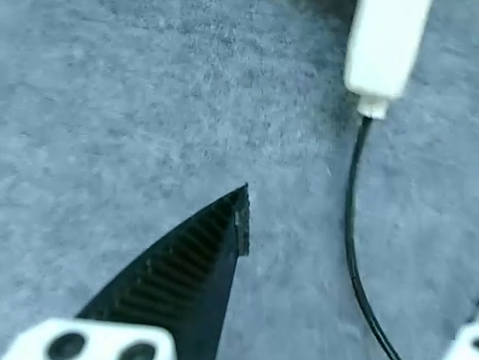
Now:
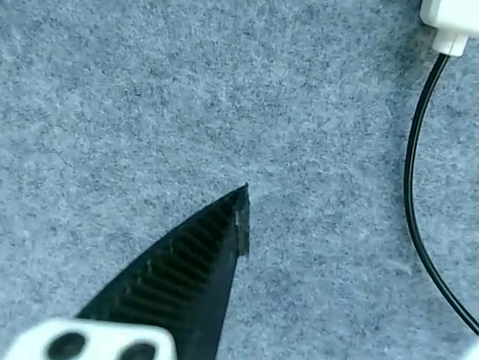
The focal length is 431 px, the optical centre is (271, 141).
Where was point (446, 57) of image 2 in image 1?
[369, 120]
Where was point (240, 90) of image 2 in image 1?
[189, 149]
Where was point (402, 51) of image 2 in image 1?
[337, 112]
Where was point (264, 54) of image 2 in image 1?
[210, 114]
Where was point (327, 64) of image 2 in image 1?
[268, 125]
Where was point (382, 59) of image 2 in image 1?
[319, 120]
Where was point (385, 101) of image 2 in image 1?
[324, 159]
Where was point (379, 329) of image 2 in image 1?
out of view
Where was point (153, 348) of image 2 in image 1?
on the gripper
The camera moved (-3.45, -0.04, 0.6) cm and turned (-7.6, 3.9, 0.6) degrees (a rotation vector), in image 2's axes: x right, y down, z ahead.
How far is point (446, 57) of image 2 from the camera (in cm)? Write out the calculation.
Match in image 1: (369, 120)
Lens distortion: small
With the camera's turn undone = (369, 120) rotated by (7.6, -3.9, -0.6) degrees = (339, 62)
Shift in x = 339 - 446 = -107 px
Pixels from centre = 339 - 271 = 68 px
Depth = (focal length * move right - pixels from centre * move ahead) / shift = (431 * (-3.45) - 68 * 0.6) / (-107) = (-1486.95 - 40.8) / (-107) = -1527.75 / (-107) = 14.3 cm
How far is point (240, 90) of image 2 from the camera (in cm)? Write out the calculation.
Match in image 1: (189, 149)
Lens distortion: small
With the camera's turn undone = (189, 149) rotated by (7.6, -3.9, -0.6) degrees = (157, 92)
Shift in x = 157 - 240 = -83 px
Pixels from centre = 157 - 271 = -114 px
Depth = (focal length * move right - pixels from centre * move ahead) / shift = (431 * (-3.45) - (-114) * 0.6) / (-83) = (-1486.95 - (-68.4)) / (-83) = -1418.55 / (-83) = 17.1 cm
